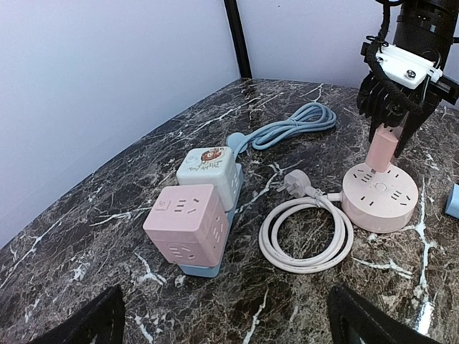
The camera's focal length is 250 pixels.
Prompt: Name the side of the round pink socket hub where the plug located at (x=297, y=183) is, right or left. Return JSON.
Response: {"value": "left"}

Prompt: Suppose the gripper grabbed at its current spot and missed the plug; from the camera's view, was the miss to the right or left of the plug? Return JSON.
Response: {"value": "left"}

